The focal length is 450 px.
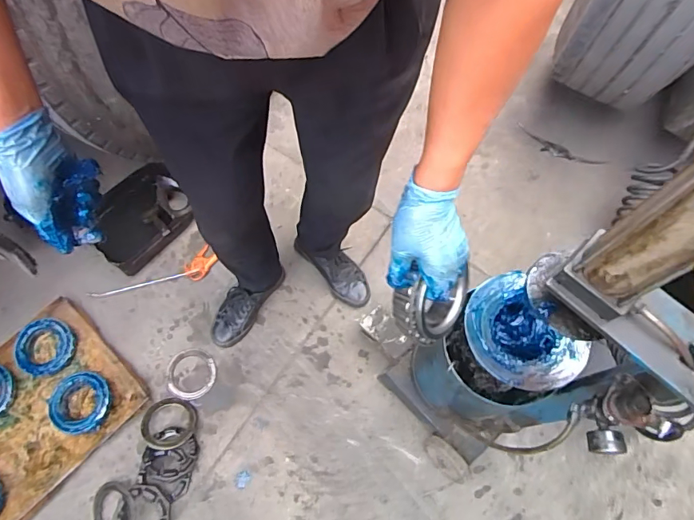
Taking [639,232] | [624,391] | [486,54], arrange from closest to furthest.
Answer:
[486,54] → [639,232] → [624,391]

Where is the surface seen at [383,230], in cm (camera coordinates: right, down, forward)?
(9.9, -8.2, 126.9)

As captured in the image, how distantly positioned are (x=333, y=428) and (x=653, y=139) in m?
1.276

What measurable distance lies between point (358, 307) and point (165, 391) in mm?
516

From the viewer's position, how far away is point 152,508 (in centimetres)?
95.0

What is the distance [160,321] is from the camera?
1.122 metres

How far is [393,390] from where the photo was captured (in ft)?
3.515

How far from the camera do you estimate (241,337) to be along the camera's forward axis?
1.123 meters

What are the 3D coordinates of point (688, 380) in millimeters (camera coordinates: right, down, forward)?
(357, 127, 498)

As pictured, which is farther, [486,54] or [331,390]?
[331,390]

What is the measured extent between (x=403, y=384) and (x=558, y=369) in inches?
16.40

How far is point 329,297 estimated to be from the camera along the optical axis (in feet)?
3.900

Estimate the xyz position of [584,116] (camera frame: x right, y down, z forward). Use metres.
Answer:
(0.740, -0.447, 1.487)

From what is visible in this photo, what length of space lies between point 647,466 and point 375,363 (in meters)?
0.646

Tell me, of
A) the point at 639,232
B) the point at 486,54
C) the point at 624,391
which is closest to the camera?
the point at 486,54

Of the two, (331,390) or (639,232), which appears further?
(331,390)

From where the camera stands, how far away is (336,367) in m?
1.114

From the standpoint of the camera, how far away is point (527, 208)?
4.506ft

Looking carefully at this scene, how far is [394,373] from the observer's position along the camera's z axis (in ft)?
3.445

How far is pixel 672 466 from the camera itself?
1.062 m

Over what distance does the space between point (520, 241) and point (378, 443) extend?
674 mm

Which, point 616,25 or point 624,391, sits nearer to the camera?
point 624,391

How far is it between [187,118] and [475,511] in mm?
984
